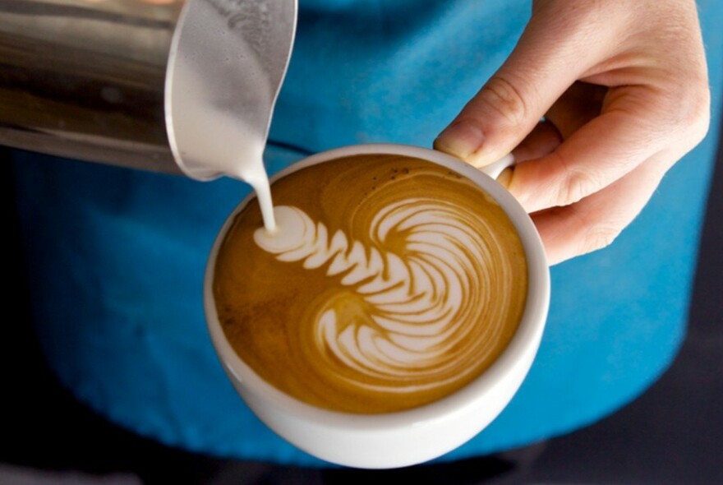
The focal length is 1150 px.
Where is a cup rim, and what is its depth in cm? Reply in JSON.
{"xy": [453, 399], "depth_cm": 35.4}
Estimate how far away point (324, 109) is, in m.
0.480
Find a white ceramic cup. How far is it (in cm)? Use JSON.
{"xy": [421, 420], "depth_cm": 34.9}
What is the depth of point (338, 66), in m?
0.467
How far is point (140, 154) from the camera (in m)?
0.329
